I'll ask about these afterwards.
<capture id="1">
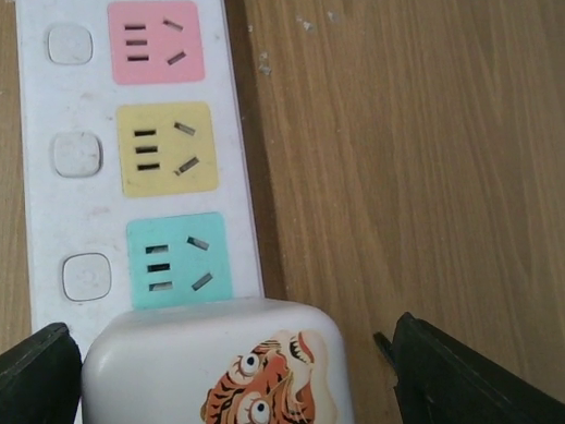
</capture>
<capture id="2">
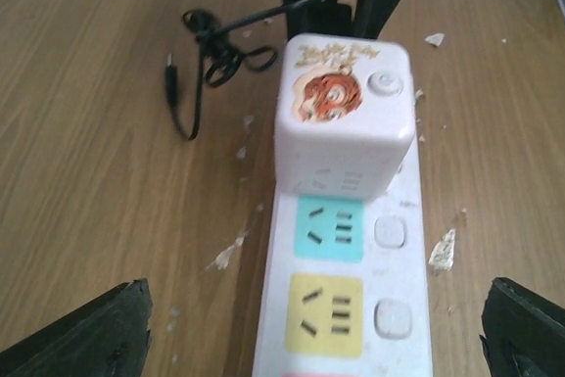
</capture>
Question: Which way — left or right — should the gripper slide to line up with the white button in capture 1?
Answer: left

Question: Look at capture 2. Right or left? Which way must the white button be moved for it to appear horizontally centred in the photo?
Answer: left

